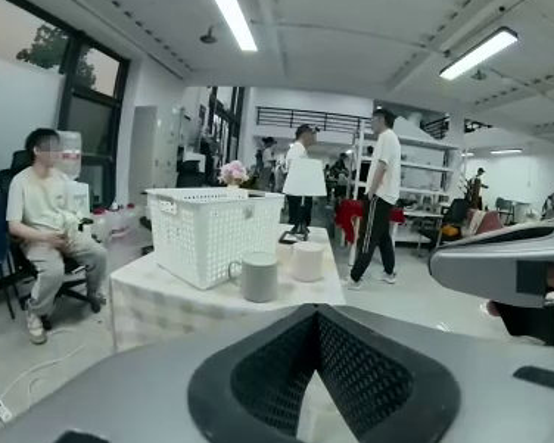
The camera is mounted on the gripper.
Could you estimate how far the cream cup at <310, 262> is from the camera in feet? Roughly is fine.
=> 2 ft
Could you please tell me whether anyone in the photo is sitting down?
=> Yes, someone is seated.
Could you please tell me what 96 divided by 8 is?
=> 96 divided by 8 is 12.
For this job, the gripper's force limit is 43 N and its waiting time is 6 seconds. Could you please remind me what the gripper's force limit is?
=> The gripper's force limit is 43 N.
What distance separates the spot at pixel <341, 13> from the camera in feet? Roughly is fine.
=> 6 ft
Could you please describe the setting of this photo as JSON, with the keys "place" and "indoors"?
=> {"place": "large open workspace", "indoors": true}
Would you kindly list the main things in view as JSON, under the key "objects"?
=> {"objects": ["white plastic basket", "grey mug", "pale cup", "table lamp", "pink flowers", "table with a cloth", "people", "shelves", "ceiling lights"]}
